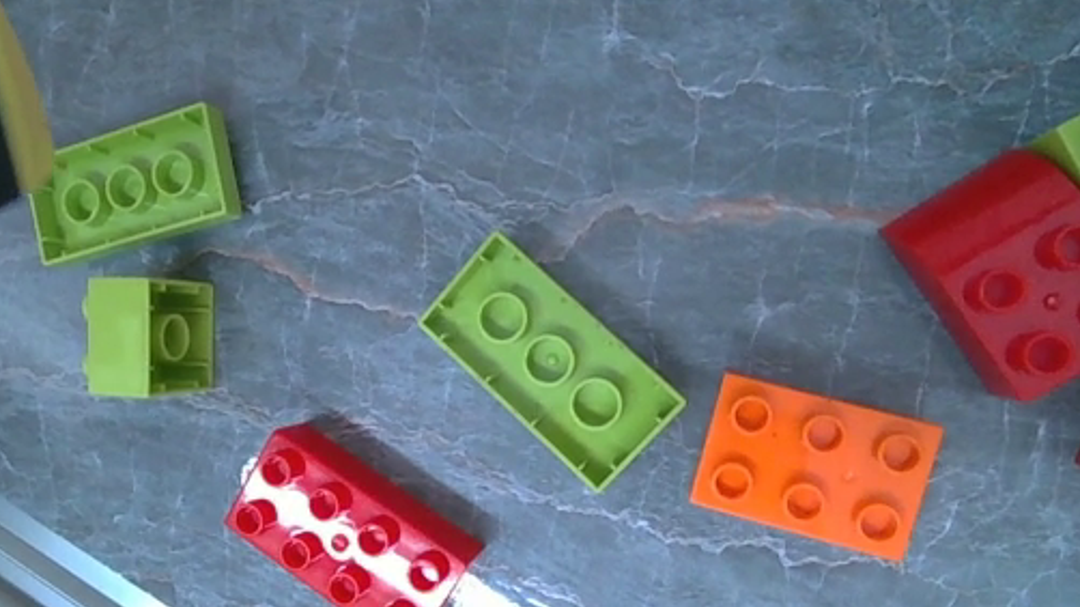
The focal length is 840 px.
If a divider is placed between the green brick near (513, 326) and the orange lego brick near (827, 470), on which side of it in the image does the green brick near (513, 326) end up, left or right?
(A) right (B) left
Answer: B
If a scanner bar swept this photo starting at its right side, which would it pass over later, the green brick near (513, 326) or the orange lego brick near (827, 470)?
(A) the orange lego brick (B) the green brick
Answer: B
